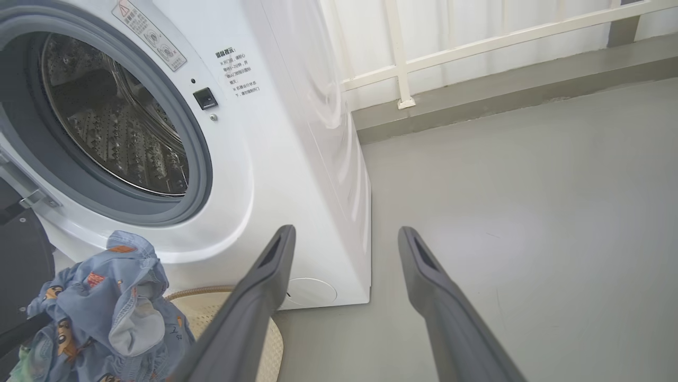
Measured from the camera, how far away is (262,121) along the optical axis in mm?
291

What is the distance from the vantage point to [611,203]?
520 mm

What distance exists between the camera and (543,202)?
58.0 cm

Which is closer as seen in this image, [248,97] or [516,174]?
[248,97]

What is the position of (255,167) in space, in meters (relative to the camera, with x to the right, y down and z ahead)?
(-0.105, -0.029, 0.332)

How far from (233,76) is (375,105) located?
972mm

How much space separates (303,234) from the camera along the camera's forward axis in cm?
39.8

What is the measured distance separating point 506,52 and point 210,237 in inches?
48.44

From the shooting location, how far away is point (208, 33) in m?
0.243

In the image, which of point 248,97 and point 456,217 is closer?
point 248,97

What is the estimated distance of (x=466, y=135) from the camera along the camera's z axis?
0.910 m

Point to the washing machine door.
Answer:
[21,260]

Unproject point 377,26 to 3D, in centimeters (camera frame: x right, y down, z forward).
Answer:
(14.4, -59.6, 94.3)

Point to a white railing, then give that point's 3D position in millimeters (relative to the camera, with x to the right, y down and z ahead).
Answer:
(476, 46), at (504, -520, 932)

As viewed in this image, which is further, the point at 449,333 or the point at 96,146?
the point at 96,146

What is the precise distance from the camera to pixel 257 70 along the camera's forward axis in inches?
10.20

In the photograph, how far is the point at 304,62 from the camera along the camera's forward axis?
0.366m

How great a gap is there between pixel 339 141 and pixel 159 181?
371 mm

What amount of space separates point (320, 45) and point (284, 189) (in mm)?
292
